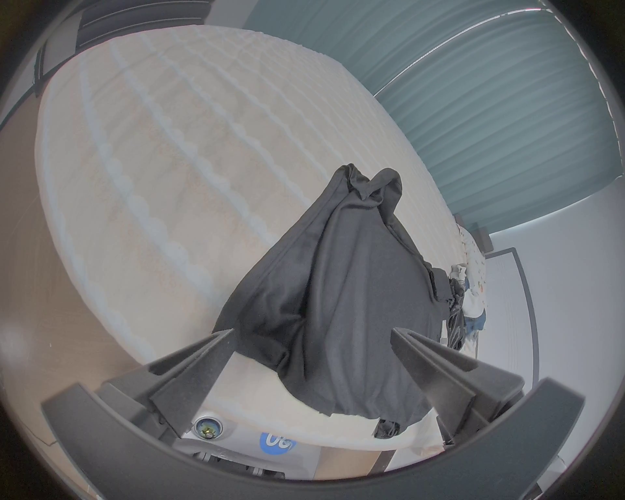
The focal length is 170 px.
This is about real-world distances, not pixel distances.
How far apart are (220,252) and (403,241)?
33.4 centimetres

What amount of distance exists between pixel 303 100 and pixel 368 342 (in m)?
0.47

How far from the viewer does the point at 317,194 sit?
8.93 inches

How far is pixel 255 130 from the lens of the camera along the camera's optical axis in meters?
0.20

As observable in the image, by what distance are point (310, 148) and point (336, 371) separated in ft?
1.03

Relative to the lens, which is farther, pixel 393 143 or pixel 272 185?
pixel 393 143

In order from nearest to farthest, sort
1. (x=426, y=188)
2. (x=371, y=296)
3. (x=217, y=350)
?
(x=217, y=350)
(x=371, y=296)
(x=426, y=188)

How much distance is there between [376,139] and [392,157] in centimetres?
8.1

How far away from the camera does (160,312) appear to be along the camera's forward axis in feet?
0.32

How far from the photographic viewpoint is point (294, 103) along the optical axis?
0.27 metres

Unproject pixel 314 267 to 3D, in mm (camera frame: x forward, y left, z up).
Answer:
(185, -3, -19)

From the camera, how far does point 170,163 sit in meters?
0.12

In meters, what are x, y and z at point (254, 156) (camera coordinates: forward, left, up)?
(0.185, 0.070, 0.114)

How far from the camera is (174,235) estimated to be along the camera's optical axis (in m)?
0.12

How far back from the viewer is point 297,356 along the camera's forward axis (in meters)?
0.14

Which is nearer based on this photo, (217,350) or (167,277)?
(217,350)

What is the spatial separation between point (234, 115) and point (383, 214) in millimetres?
299

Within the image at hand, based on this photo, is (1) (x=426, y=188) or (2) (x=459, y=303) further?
(1) (x=426, y=188)

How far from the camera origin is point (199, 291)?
119 mm

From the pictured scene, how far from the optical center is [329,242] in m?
0.21

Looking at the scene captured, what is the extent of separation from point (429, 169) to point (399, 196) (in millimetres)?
1416

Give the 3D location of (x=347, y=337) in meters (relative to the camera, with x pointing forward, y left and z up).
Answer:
(0.186, -0.042, -0.105)

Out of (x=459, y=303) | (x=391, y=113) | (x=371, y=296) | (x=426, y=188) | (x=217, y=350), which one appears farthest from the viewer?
(x=391, y=113)
